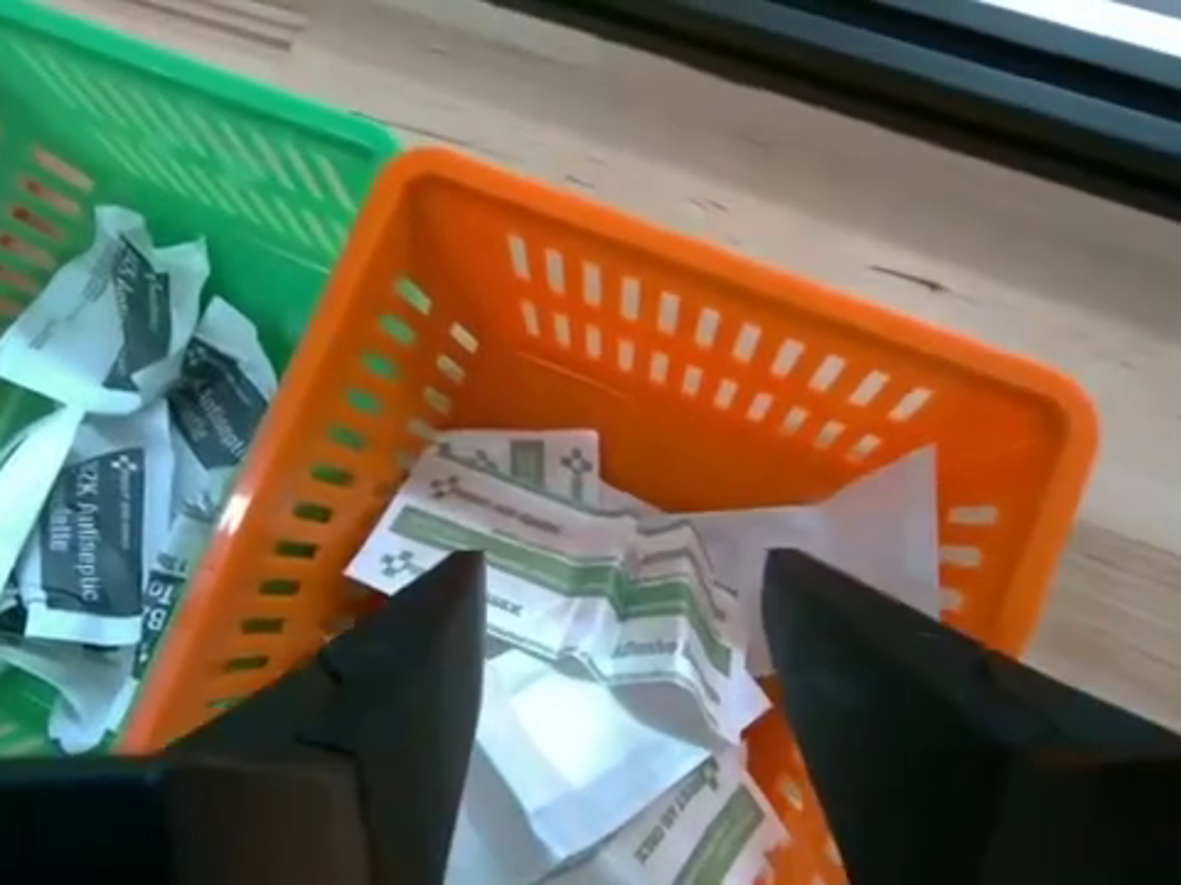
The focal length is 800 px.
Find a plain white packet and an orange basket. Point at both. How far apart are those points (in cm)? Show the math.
Plain white packet: pixel (89, 347), depth ≈ 18.1 cm
Orange basket: pixel (522, 310), depth ≈ 16.2 cm
Difference in the image plane ≈ 10.0 cm
Depth difference = 18.1 − 16.2 = 1.9 cm
Straight-line distance = √(difference in the image plane² + depth difference²) = √(10.0² + 1.9²) = 10.2 cm
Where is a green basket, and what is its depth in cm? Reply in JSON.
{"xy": [13, 119], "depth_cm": 17.1}
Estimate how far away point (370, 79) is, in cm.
19.6
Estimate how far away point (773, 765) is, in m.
0.15
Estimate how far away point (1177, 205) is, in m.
0.16
